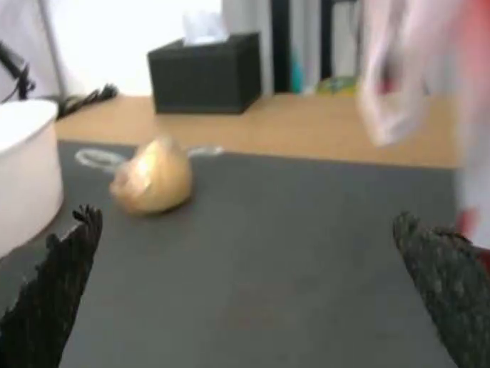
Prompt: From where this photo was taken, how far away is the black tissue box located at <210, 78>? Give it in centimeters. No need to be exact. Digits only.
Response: 65

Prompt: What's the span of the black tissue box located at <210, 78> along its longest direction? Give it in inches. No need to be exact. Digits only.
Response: 9

